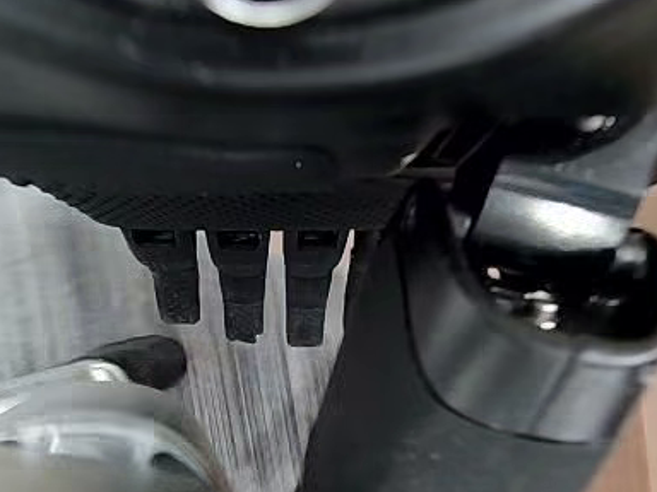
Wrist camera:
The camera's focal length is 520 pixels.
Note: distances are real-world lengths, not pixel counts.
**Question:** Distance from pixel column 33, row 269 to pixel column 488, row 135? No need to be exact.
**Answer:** 55 centimeters

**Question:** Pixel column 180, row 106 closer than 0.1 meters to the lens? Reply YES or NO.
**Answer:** YES

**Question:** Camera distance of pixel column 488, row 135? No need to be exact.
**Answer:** 6 centimeters

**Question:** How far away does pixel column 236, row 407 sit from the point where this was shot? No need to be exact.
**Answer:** 57 centimeters

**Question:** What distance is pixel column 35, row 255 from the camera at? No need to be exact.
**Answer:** 51 centimeters

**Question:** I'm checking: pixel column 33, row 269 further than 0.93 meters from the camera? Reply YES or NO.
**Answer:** NO

